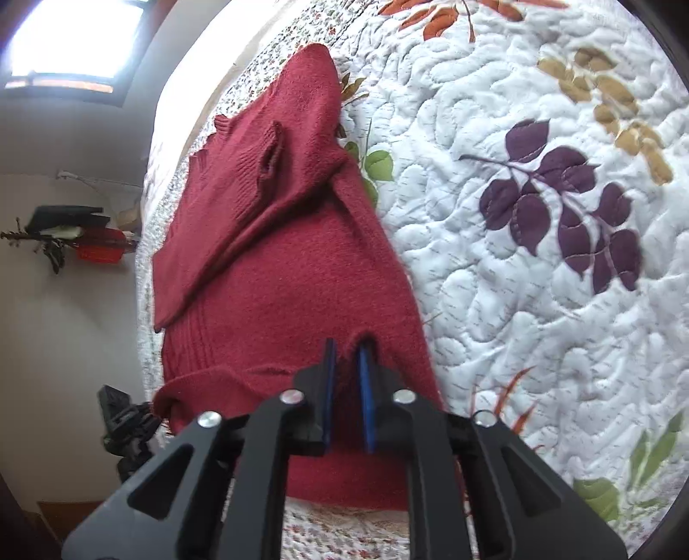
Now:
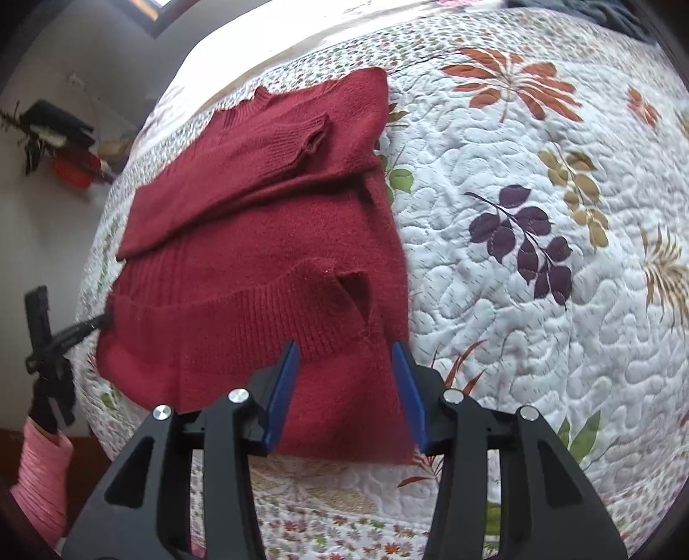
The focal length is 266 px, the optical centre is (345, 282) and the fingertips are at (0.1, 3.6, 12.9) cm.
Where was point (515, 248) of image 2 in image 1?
[552, 226]
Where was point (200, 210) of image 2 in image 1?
[200, 270]
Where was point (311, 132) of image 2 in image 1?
[263, 151]
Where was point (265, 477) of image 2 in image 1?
[333, 515]
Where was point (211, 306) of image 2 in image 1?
[239, 365]
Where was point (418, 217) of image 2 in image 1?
[412, 210]
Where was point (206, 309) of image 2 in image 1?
[236, 369]
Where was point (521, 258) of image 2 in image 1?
[564, 239]
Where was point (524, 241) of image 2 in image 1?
[562, 210]
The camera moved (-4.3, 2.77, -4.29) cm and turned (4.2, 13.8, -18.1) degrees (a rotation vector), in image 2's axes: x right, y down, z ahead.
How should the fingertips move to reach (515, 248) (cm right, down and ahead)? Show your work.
In image 1: (552, 226)
Lens distortion: too large to triangulate
Estimated depth: about 13.8 cm
Right of the camera: about 10.4 cm
Down from the camera: about -2.1 cm
From the fingertips = (right, down, depth) - fingertips = (10.4, -2.1, 13.8) - (0.1, 3.6, 12.9) = (10.3, -5.7, 0.9) cm
If I closed now, would that point be between the fingertips? no
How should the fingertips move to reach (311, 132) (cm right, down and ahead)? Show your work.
In image 1: (263, 151)
Lens distortion: noticeable, but triangulation still works here
Corrected for the turn = (263, 151) rotated by (-4.2, -13.8, 18.1) degrees = (238, 134)
Parallax in x = 238 - 311 = -73 px
Pixels from centre = 238 - 345 = -107 px
Depth = (focal length * move right - pixels from centre * move ahead) / parallax = (266 * (-4.3) - (-107) * (-4.29)) / (-73) = (-1143.8 - 459.03) / (-73) = -1602.83 / (-73) = 22.0 cm
Right of the camera: about -3.3 cm
Down from the camera: about -14.2 cm
From the fingertips = (right, down, depth) - fingertips = (-3.3, -14.2, 22.0) - (0.1, 3.6, 12.9) = (-3.4, -17.8, 9.1) cm
If I closed now, would that point be between the fingertips? no
